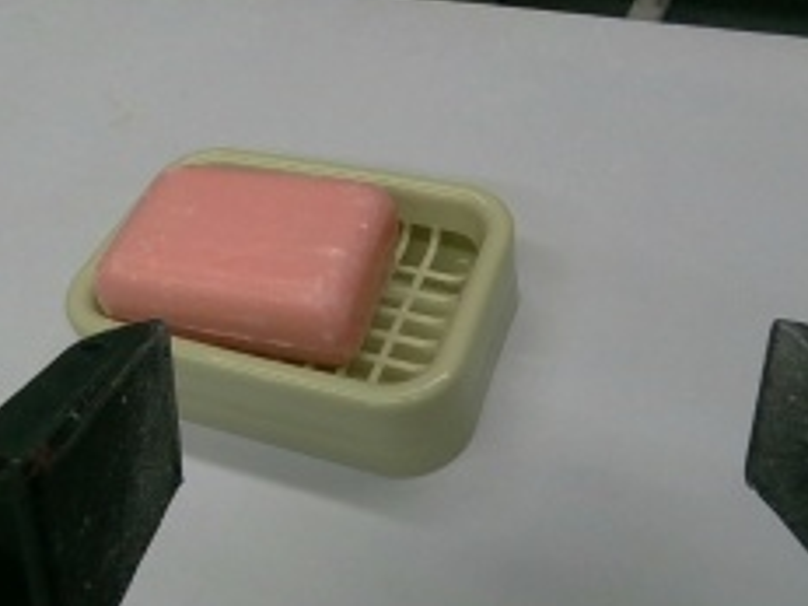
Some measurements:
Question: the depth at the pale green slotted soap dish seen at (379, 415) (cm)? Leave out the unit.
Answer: 19.0

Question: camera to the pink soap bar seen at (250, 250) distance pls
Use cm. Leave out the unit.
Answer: 20.7

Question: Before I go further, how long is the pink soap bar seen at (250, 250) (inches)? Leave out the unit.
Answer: 3.1

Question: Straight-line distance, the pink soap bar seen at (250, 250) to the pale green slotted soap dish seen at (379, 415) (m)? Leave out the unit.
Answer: 0.058

